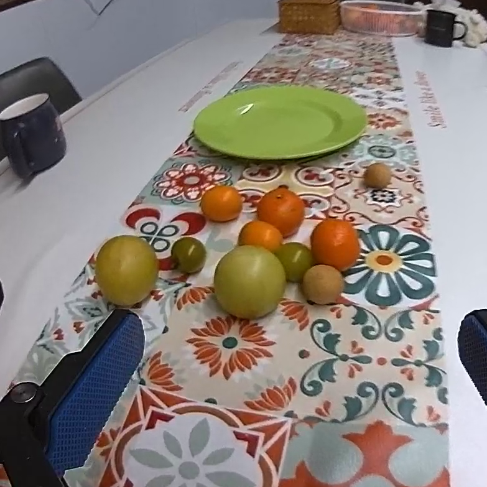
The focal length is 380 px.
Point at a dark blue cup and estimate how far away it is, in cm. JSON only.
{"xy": [34, 141], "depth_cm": 39.9}
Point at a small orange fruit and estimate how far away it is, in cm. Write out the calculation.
Pixel: (221, 203)
Opposite edges: (199, 203), (242, 203)
Apparent size = 242 - 199 = 43 px
Real size ≈ 3.8 cm
Distance = focal length × real size / apparent size = 380 × 3.8 / 43 = 33.6 cm
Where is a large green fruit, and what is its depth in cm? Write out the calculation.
Pixel: (249, 281)
Opposite edges: (232, 315), (265, 249)
Apparent size = √((265 - 232)² + (315 - 249)²) = 74 px
Real size ≈ 4.9 cm
Distance = focal length × real size / apparent size = 380 × 4.9 / 74 = 25.2 cm
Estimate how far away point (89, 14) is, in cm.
115.7
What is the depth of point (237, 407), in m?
0.200
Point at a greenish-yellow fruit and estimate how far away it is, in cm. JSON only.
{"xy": [124, 262], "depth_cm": 24.2}
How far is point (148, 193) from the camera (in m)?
0.381
